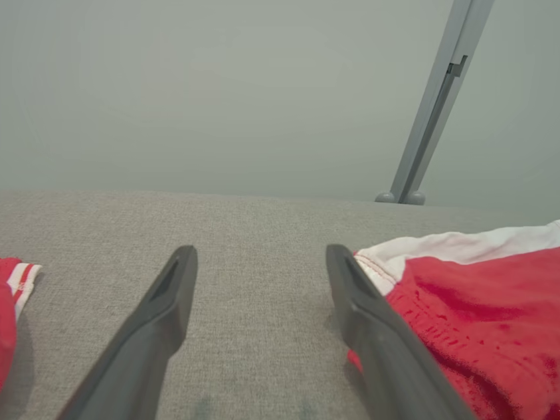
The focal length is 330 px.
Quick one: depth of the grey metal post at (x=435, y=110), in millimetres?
~624 millimetres
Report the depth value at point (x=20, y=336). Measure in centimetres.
~16 centimetres
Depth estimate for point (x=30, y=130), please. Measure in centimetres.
~54 centimetres
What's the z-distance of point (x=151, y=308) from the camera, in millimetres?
~76 millimetres
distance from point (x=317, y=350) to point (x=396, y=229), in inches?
~7 inches
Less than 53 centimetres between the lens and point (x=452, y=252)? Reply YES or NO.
YES
